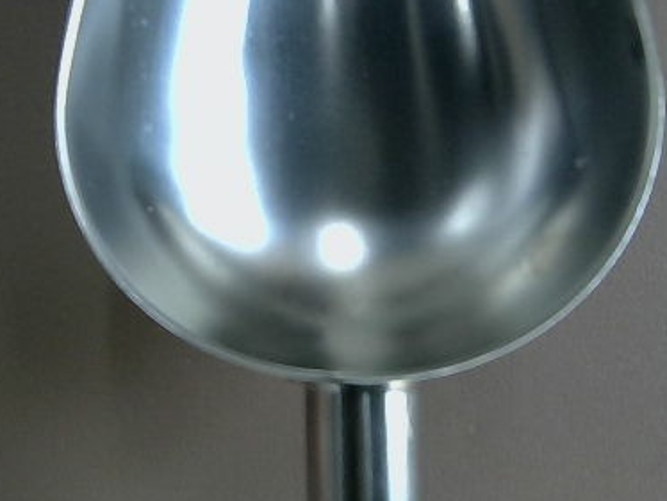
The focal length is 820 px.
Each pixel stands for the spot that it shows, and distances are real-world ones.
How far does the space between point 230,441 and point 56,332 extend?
0.166 feet

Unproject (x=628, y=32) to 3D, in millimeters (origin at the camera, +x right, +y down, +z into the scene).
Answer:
(59, -44, 168)

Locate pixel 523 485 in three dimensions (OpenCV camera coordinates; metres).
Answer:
(0.046, 0.058, 0.205)

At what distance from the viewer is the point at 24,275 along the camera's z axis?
0.199 meters

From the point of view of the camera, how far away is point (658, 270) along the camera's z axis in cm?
20.5

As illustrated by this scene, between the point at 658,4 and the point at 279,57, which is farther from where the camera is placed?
the point at 658,4

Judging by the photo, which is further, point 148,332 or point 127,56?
point 148,332

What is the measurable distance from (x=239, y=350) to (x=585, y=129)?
0.073 meters

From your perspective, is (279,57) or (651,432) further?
(651,432)

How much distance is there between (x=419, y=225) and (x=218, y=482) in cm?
9.6

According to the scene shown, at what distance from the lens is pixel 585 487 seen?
0.205 m

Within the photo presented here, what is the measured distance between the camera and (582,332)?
0.204 m

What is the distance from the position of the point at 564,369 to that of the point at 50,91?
0.143 meters

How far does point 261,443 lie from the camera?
0.662 ft

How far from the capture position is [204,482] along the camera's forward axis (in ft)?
0.661

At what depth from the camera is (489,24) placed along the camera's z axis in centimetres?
14.7

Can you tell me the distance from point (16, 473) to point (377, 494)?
5.02 inches

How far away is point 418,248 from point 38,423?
11.4 centimetres

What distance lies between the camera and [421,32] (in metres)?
0.145

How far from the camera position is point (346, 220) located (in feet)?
0.461

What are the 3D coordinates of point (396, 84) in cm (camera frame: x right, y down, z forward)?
(1.1, -2.9, 14.4)
